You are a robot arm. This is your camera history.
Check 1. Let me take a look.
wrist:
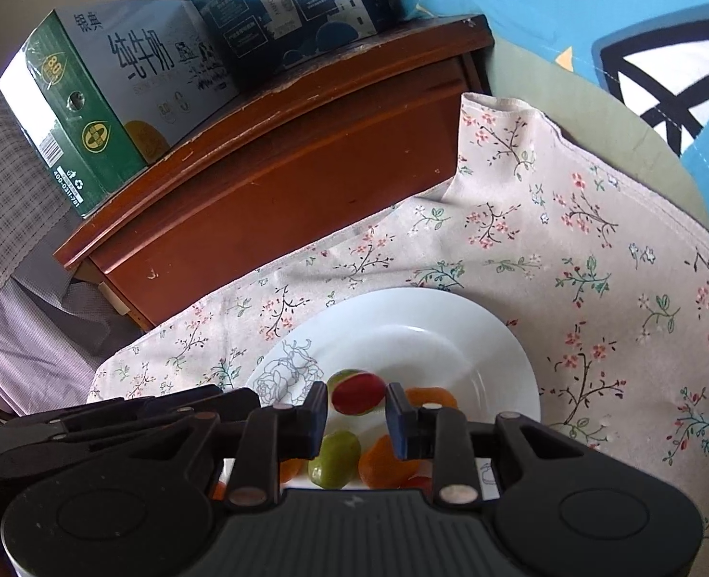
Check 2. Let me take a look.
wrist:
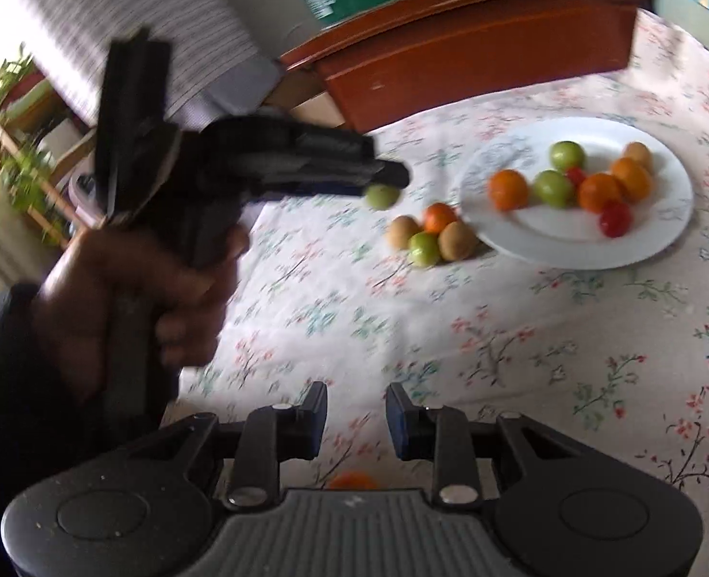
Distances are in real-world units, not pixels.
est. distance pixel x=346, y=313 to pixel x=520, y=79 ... 0.362 metres
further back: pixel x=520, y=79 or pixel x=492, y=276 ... pixel x=520, y=79
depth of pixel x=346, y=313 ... 0.288 metres
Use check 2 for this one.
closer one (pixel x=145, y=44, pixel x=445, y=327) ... pixel x=145, y=44
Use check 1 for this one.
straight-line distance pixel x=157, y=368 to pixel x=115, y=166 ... 0.224 metres
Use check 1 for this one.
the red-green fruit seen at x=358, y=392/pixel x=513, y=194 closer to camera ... the red-green fruit seen at x=358, y=392
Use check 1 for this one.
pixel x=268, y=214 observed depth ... 0.337 metres
